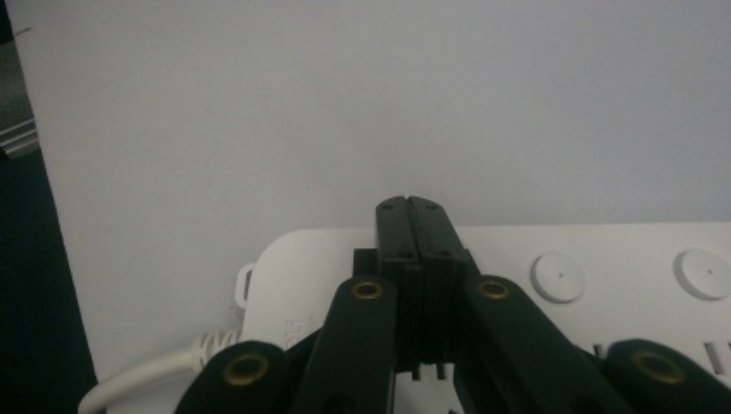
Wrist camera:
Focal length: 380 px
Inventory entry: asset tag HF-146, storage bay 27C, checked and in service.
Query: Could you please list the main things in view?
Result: Black gripper, white power strip with cable, pale surface
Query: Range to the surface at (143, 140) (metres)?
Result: Approx. 0.17 m.
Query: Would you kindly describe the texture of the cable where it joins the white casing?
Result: It has a ribbed, ridged sleeve where it meets the casing.
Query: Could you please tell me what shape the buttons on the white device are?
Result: The buttons are round.
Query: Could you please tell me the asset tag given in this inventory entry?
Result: The asset tag is HF-146.
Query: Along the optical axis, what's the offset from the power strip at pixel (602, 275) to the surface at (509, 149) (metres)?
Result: Approx. 0.06 m.
